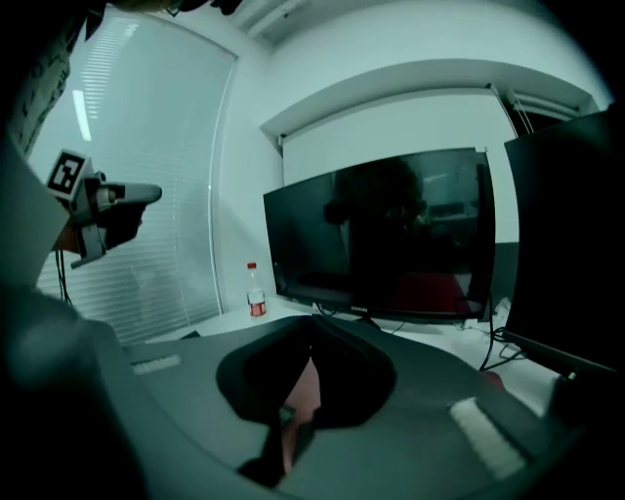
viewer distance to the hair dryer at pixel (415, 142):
not in frame
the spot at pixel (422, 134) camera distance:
0.447 m
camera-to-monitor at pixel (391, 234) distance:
0.291 m
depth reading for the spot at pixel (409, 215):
0.264 m
